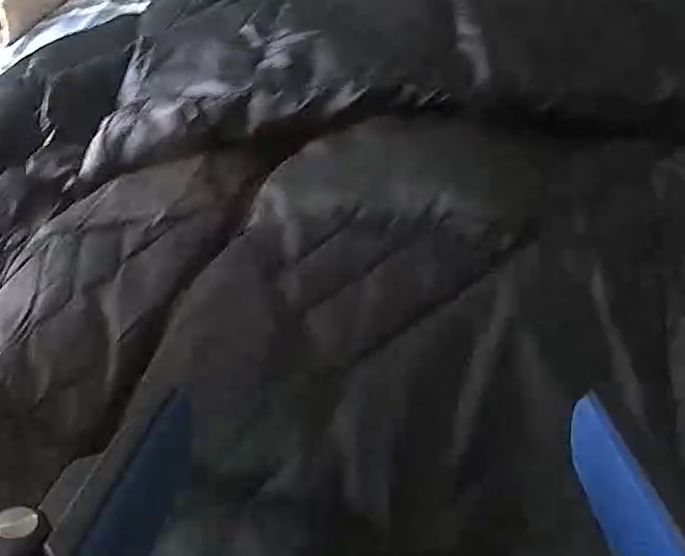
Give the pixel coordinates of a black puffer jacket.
(x=495, y=179)
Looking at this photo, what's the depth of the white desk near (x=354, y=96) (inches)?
I can't see the white desk here.
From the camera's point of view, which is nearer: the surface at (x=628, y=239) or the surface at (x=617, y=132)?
The surface at (x=628, y=239).
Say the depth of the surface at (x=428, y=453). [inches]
6.5in.
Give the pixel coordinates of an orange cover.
I'd need a view that shows the orange cover, and this one doesn't.
